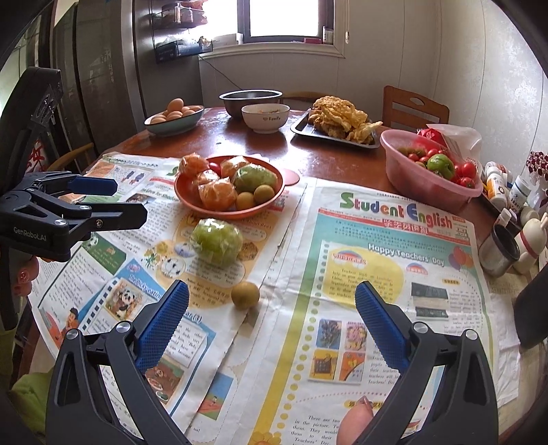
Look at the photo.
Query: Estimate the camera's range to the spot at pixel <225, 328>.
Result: Estimated at 0.16 metres.
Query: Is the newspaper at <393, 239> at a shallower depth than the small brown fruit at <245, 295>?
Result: no
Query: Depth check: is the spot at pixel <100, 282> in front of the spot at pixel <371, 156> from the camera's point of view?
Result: yes
